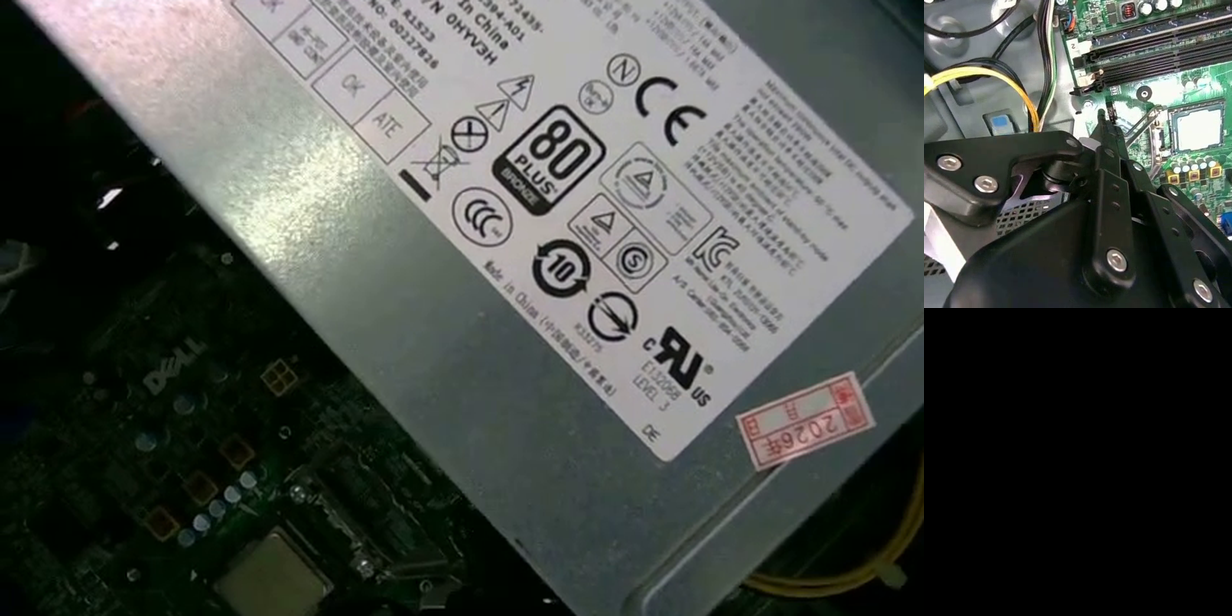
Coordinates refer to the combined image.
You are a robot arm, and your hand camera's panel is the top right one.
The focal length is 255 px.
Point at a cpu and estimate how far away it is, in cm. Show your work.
Pixel: (1196, 127)
Edges: (1172, 128), (1222, 126)
Span in the image = sqrt((1222 - 1172)**2 + (128 - 126)**2) = 50 px
True span ~ 3.9 cm
Distance = focal length * true span / span in the image = 255 * 3.9 / 50 = 19.9 cm
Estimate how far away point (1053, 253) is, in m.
0.065
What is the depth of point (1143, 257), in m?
0.077
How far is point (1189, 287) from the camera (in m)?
0.065
